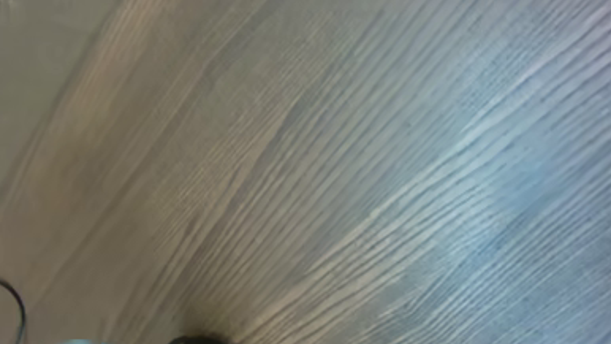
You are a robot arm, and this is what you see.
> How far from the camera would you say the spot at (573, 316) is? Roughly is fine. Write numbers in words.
thirty-eight centimetres
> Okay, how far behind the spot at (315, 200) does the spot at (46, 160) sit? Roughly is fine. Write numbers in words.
seventeen centimetres
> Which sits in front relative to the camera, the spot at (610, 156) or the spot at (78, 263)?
the spot at (610, 156)
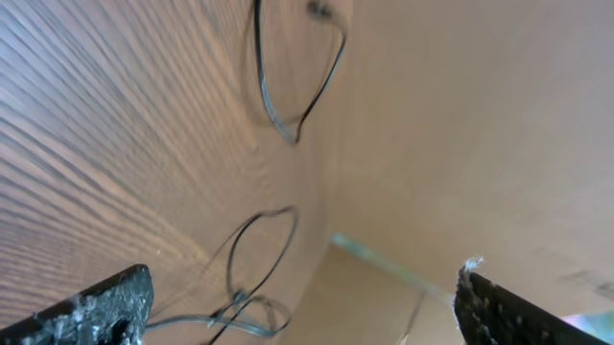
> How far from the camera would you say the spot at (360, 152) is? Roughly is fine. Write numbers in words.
seventy-five centimetres
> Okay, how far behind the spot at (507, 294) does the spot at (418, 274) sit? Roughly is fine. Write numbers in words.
one hundred twenty-two centimetres
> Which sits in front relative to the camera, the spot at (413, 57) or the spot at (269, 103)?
the spot at (269, 103)
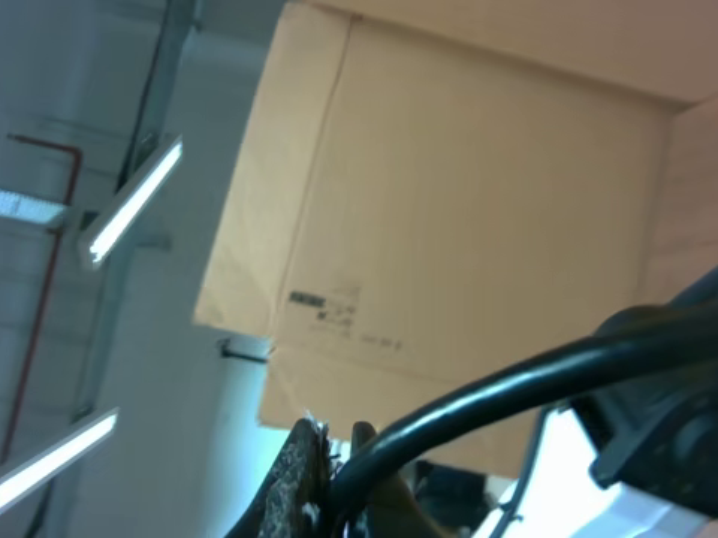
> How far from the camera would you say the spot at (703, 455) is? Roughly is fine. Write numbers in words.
twenty centimetres
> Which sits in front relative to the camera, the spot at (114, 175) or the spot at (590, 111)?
the spot at (590, 111)
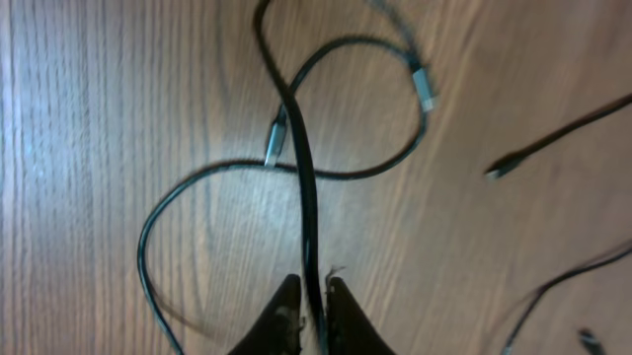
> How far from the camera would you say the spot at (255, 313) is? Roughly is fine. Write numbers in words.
twenty-seven centimetres
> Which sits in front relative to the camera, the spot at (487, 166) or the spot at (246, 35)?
the spot at (246, 35)
